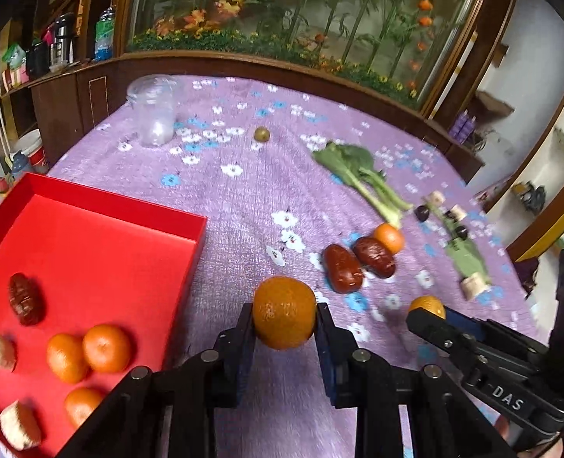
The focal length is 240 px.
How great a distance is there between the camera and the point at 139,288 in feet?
0.51

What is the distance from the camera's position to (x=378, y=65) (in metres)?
1.05

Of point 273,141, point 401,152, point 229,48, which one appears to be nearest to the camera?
point 273,141

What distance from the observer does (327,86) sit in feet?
3.55

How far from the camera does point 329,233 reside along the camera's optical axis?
0.25 meters

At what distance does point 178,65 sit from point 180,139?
3.313ft

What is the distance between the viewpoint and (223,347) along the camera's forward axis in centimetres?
8.1

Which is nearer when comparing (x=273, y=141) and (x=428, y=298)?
(x=428, y=298)

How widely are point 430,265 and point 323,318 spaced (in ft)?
0.79

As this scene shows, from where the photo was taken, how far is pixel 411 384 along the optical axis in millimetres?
58

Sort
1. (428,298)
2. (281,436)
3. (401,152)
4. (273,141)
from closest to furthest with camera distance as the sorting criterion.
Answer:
(281,436) < (428,298) < (273,141) < (401,152)

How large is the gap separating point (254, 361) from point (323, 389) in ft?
0.18

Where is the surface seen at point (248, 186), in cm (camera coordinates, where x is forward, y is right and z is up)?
(26.8, -3.8, 4.9)

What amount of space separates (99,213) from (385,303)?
0.29 metres

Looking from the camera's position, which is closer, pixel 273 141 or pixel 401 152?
pixel 273 141

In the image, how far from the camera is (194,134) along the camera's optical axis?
0.32 metres

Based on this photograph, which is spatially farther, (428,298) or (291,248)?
(291,248)

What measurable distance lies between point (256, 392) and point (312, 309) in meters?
0.09

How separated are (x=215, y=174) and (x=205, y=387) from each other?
243 millimetres

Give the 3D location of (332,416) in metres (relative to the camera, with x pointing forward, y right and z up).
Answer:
(0.131, 0.036, -0.135)

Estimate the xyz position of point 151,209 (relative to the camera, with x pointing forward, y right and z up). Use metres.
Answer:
(0.175, -0.106, 0.018)

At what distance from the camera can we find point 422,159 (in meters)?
0.53

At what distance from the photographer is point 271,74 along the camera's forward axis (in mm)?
1025
